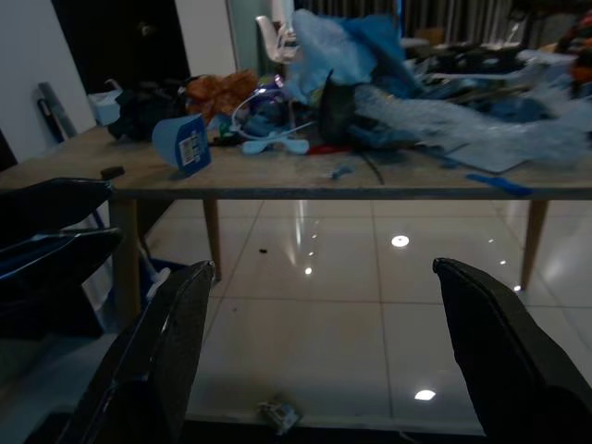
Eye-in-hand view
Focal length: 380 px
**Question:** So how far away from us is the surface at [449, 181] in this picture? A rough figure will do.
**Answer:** 516 millimeters.

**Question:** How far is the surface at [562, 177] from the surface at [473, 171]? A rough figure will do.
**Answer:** 107 millimeters.

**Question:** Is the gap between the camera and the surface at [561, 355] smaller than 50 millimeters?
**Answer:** No.

